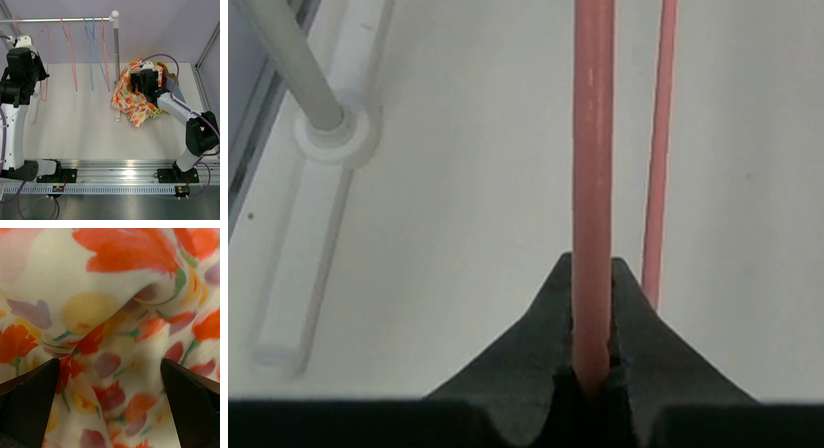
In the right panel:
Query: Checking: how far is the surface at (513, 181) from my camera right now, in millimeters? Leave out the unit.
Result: 581
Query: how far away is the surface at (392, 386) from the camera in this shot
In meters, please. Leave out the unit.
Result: 0.546
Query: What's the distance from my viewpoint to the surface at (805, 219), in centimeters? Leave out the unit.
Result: 56.6
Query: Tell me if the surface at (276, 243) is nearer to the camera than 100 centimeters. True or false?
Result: true
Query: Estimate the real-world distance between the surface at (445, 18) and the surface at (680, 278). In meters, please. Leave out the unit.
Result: 0.288
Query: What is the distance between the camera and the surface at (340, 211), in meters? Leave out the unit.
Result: 0.576
